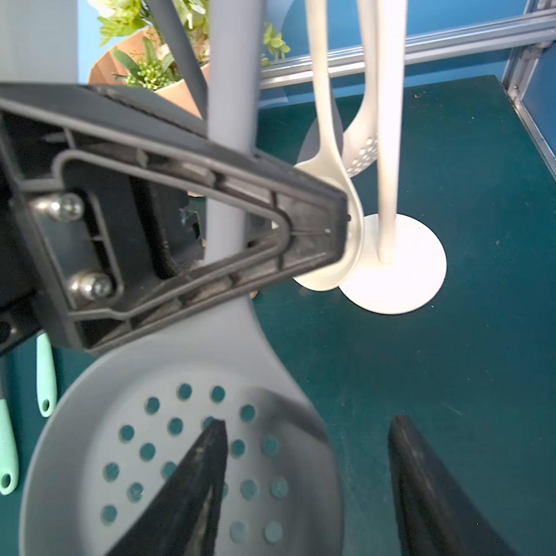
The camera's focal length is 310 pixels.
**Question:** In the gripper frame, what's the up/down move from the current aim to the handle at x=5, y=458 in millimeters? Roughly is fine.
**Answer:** Down by 247 mm

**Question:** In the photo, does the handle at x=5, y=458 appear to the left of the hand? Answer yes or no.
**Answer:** Yes

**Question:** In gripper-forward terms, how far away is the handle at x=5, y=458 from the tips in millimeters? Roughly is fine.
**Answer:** 150 mm

